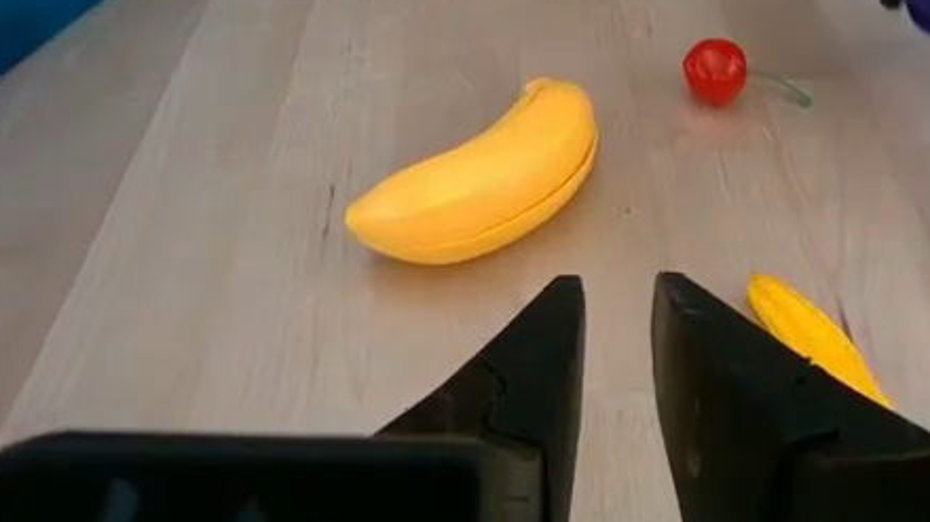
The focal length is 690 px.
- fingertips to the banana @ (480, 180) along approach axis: 97 mm
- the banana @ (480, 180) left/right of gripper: left
